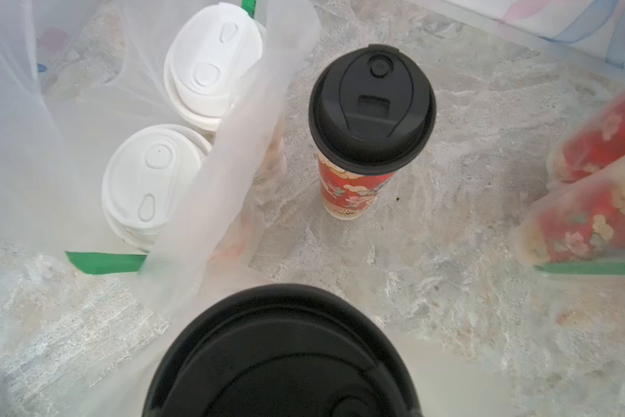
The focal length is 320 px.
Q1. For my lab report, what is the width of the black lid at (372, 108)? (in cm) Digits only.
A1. 8.4

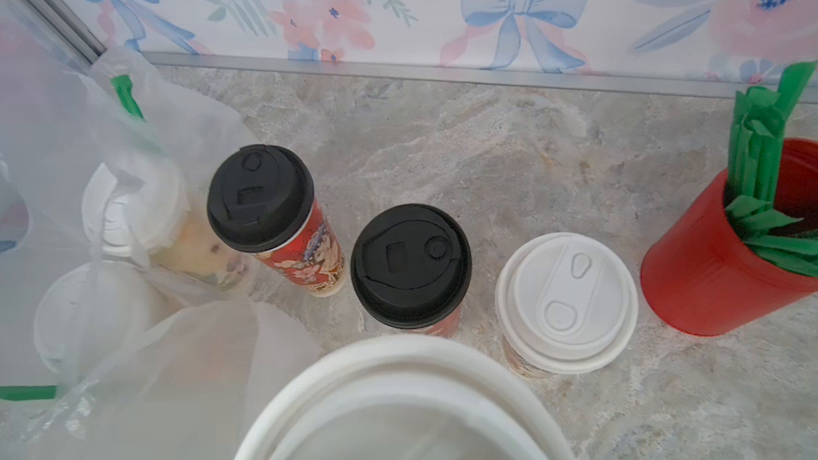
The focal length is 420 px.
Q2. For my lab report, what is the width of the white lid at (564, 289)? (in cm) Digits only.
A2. 8.9

